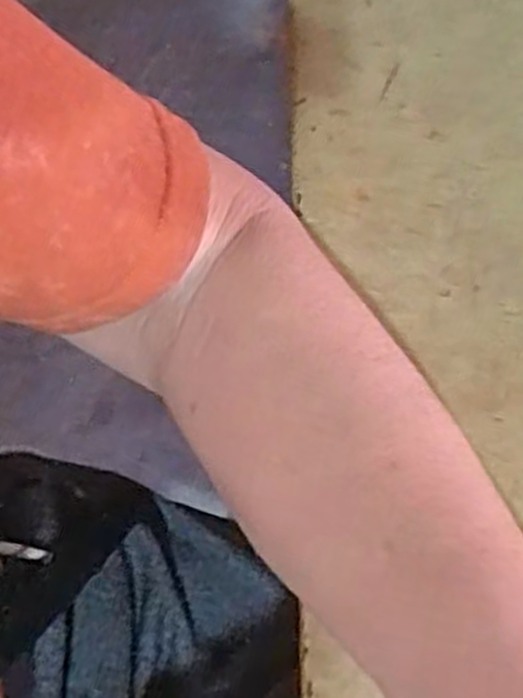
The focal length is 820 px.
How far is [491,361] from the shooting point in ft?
1.055

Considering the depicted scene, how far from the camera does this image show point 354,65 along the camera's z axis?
1.277 ft

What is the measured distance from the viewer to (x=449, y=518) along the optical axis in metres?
0.227

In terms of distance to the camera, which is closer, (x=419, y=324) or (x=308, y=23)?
(x=419, y=324)

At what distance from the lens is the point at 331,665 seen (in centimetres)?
28.5

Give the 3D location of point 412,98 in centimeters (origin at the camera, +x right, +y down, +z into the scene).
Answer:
(7.2, -12.0, 37.6)

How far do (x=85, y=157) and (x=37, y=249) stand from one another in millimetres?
30

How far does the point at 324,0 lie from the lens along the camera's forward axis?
410mm

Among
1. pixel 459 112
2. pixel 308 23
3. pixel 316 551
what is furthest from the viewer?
pixel 308 23

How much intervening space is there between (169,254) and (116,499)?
0.271 m

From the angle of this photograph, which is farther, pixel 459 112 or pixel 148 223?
pixel 459 112

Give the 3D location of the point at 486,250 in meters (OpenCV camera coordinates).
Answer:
(0.096, -0.042, 0.339)

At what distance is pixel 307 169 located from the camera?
14.56 inches

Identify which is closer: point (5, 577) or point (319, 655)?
point (319, 655)

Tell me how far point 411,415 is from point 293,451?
0.120 ft

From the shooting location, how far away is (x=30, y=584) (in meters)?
0.420

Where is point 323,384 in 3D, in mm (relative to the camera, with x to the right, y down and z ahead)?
(19, 11, 252)

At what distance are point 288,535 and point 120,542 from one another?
0.242 m

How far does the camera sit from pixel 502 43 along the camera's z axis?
15.16 inches

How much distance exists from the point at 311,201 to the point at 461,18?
132 millimetres

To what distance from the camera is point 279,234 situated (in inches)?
11.22

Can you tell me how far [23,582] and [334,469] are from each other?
0.771 ft

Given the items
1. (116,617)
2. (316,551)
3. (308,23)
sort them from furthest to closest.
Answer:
(116,617)
(308,23)
(316,551)
